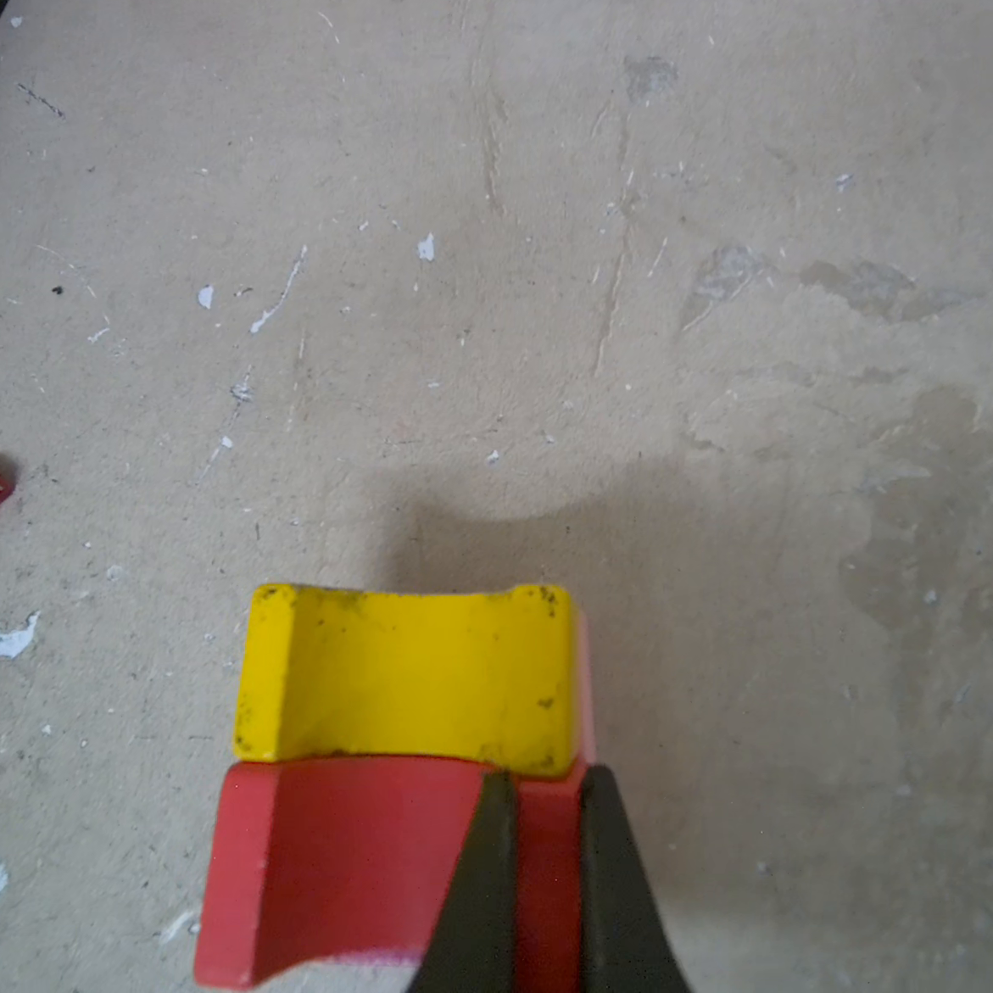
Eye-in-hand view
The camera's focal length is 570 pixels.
[request] What's the range from the camera to the smooth yellow block near 371,672 in inches?
[reply] 4.1
